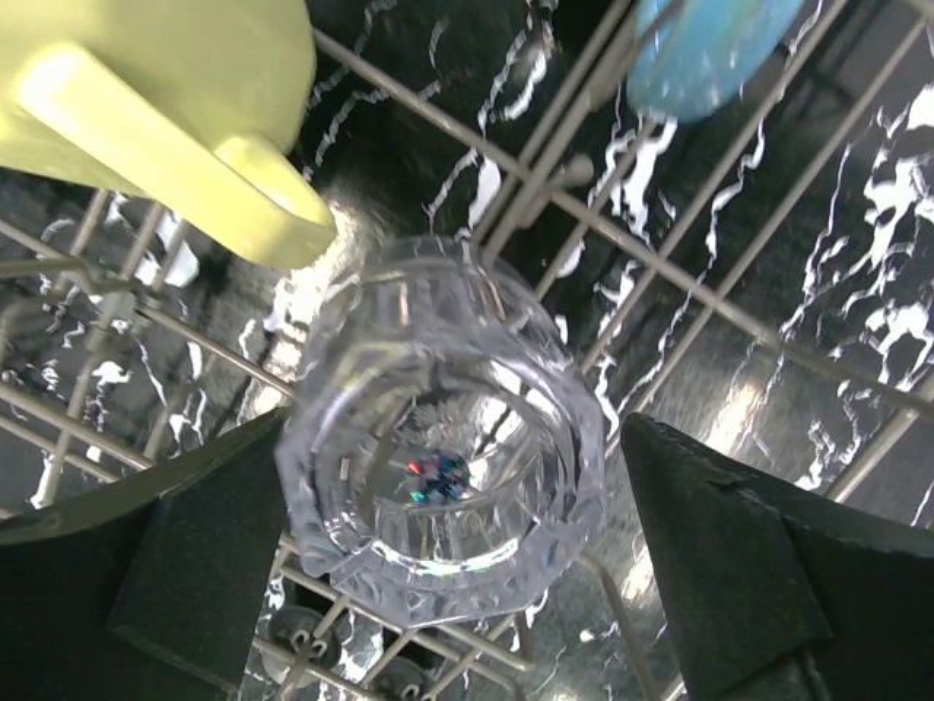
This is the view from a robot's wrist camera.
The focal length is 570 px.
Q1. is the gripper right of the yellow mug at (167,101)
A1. Yep

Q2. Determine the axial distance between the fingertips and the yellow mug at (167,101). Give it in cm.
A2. 2.9cm

